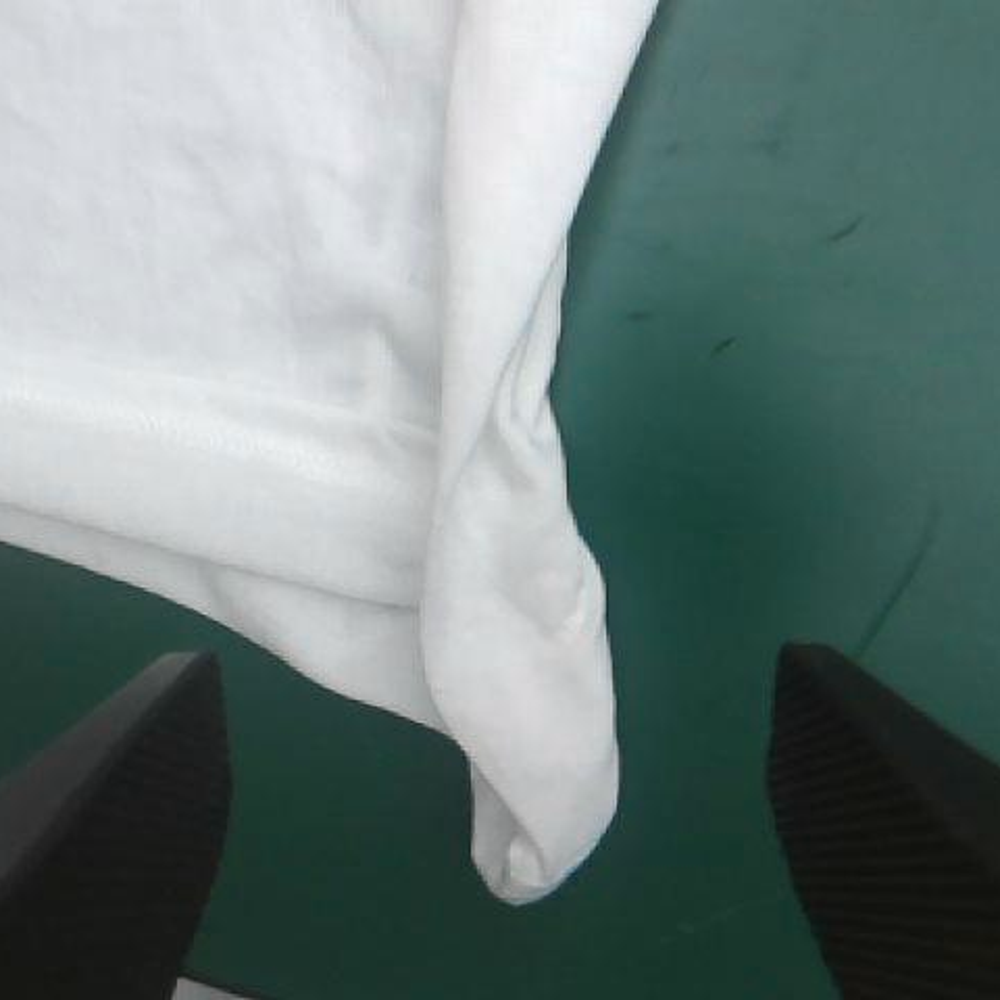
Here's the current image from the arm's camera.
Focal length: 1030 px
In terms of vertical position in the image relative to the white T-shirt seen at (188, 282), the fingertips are further down.
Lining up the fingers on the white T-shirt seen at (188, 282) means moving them 2.6 inches left and 1.0 inches up.
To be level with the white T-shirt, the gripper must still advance 5.1 inches.
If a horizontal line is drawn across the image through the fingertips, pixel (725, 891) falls below it.
